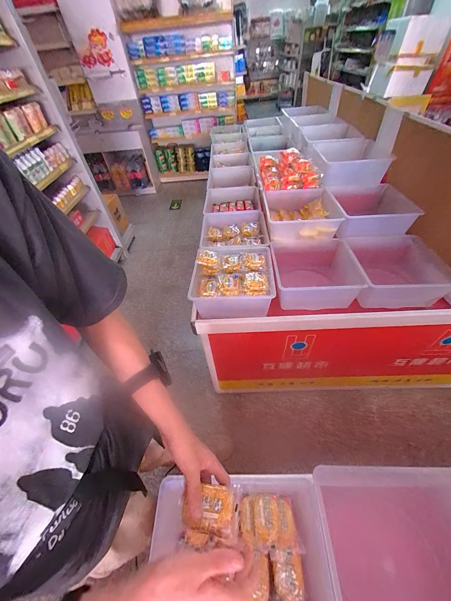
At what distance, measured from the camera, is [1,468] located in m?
0.221

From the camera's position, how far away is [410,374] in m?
1.211

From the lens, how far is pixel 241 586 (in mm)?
302

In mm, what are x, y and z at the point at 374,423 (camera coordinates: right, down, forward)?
(794, 659, 1264)

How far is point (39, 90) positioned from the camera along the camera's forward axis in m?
1.355

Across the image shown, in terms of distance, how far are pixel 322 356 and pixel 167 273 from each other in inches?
61.39

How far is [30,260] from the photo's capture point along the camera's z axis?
0.771 feet

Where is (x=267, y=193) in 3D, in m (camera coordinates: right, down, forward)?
(0.202, -0.521, 1.153)

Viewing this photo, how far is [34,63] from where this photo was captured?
1275mm

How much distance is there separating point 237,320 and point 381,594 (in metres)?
0.687

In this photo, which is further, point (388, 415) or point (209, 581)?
point (388, 415)

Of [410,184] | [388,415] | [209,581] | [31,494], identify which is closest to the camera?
[31,494]

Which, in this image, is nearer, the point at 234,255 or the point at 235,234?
the point at 234,255

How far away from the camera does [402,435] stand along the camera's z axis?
1.218m

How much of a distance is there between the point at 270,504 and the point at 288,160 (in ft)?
4.140

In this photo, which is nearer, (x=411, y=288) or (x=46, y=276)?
(x=46, y=276)

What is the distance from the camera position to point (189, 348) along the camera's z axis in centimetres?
163.3

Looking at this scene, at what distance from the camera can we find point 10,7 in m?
1.118

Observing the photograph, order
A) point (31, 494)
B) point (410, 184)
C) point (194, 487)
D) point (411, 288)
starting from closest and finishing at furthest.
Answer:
point (31, 494) → point (194, 487) → point (411, 288) → point (410, 184)

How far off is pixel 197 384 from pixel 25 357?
1.319 meters

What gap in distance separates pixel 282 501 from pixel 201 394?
3.221 ft

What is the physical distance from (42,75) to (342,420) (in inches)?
100.88

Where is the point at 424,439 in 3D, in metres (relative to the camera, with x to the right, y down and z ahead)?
(1.007, 0.703, 1.197)
